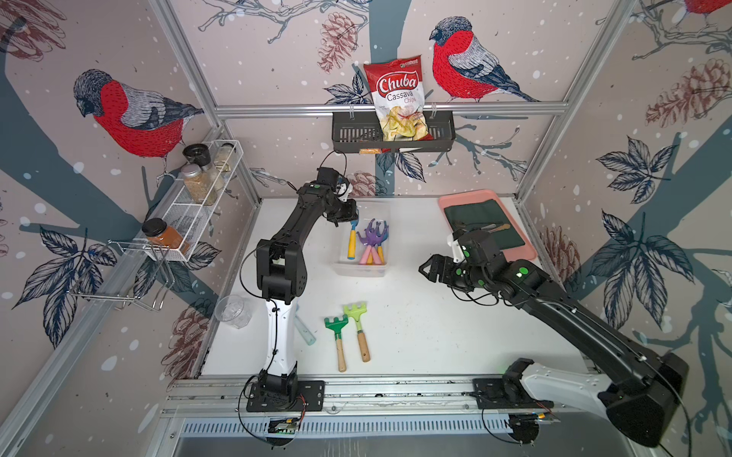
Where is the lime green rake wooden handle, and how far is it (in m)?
(356, 312), 0.903 m
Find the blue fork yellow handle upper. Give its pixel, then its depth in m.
(381, 239), 1.049 m
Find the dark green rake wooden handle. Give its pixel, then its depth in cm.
(337, 325), 86.9 cm
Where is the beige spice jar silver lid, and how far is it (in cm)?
(201, 183), 73.0 cm
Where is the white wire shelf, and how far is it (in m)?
(202, 186), 0.735 m
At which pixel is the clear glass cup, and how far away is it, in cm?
(233, 310), 89.5 cm
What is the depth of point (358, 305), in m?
0.900
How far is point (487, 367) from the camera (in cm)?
79.7
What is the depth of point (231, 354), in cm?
83.3
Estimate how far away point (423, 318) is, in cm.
88.9
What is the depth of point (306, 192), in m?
0.730
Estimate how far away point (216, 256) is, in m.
0.988
